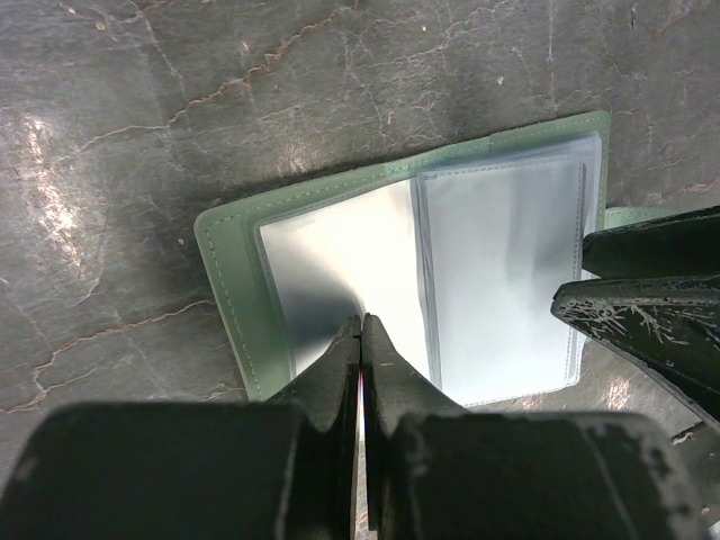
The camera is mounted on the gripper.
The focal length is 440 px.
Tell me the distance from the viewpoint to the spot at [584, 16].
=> Seen from the camera, the spot at [584, 16] lies at a depth of 157 millimetres.
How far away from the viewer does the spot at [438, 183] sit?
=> The estimated depth of the spot at [438, 183] from the camera is 148 millimetres.
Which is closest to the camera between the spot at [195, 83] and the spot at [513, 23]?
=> Of the spot at [513, 23] and the spot at [195, 83], the one nearer the lens is the spot at [195, 83].
